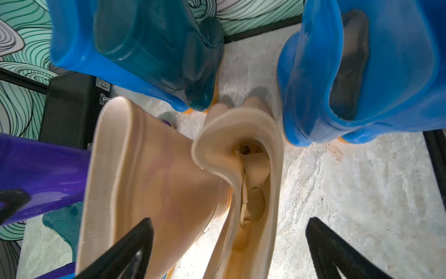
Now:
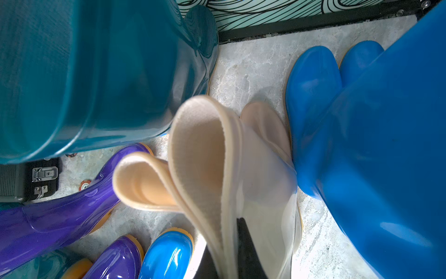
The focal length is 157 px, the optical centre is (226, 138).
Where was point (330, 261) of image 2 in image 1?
[325, 210]
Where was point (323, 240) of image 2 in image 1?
[318, 191]
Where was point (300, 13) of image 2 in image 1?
[287, 14]
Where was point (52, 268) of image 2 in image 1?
hidden
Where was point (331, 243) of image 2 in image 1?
[325, 193]
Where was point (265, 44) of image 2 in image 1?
[260, 39]
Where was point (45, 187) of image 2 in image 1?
hidden
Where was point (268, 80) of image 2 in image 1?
[263, 65]
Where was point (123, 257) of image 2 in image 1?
hidden
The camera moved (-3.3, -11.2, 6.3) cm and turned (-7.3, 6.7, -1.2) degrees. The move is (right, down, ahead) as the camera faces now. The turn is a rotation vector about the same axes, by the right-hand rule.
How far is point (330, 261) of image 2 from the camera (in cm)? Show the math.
Same point in image 1: (325, 210)
Lens distortion: small, but non-square pixels can throw off triangulation
Estimated depth ~ 28.2 cm
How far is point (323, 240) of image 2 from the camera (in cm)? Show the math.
Same point in image 1: (318, 191)
Lens distortion: small, but non-square pixels can throw off triangulation
Estimated depth ~ 28.5 cm
